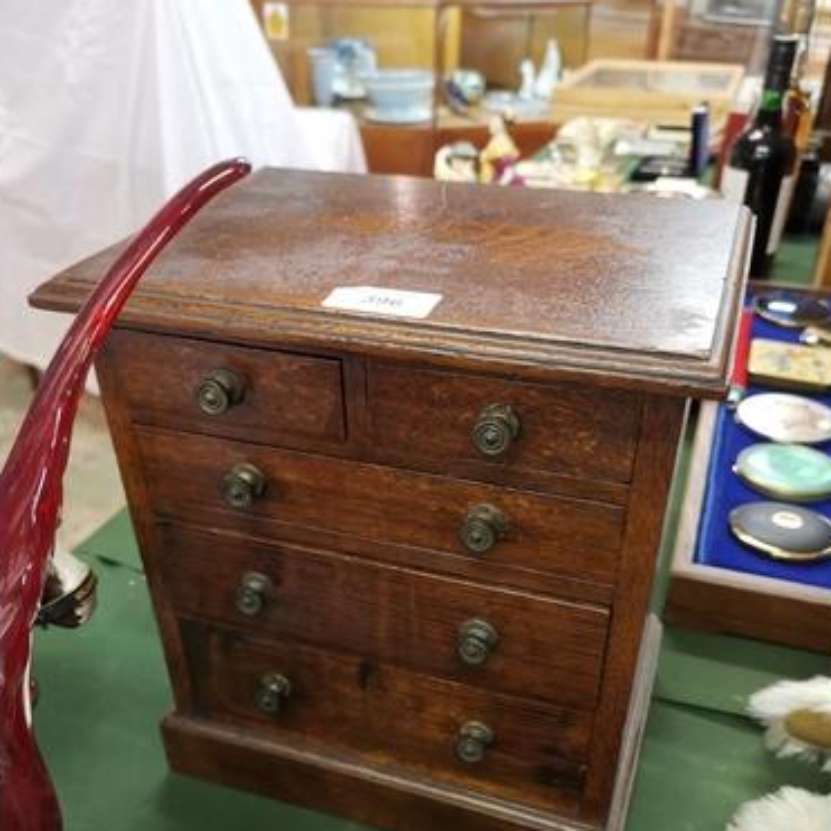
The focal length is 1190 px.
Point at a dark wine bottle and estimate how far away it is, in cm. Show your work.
Position in the image: (764, 160)
Opposite edges: (753, 276), (780, 34)
Span in pixels = sqrt((780 - 753)**2 + (276 - 34)**2) = 244 px
Physical span ~ 25.5 cm
Distance from the camera = focal length * physical span / span in pixels = 1190 * 25.5 / 244 = 124.4 cm
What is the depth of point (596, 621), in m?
0.768
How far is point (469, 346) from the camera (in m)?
0.698
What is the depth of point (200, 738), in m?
0.913
